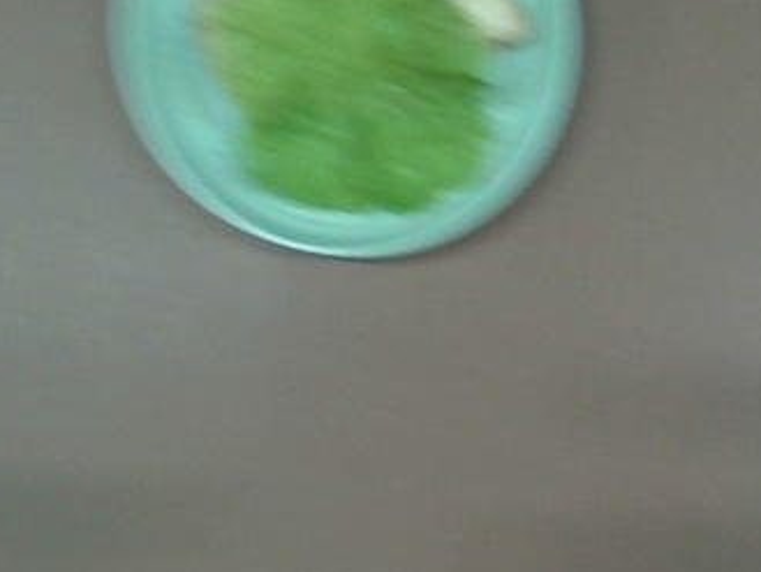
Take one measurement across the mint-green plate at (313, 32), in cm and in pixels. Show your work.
True span: about 21.9 cm
Edges: (109, 32), (579, 32)
Span in pixels = 579 - 109 = 470 px
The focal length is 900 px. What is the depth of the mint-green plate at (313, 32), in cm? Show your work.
Distance = focal length * true span / span in pixels = 900 * 21.9 / 470 = 41.9 cm
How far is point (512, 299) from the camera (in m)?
0.435
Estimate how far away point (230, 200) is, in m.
0.408
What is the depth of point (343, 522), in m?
0.437
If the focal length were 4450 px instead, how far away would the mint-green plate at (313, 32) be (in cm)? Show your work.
Distance = focal length * true span / span in pixels = 4450 * 21.9 / 470 = 207.4 cm
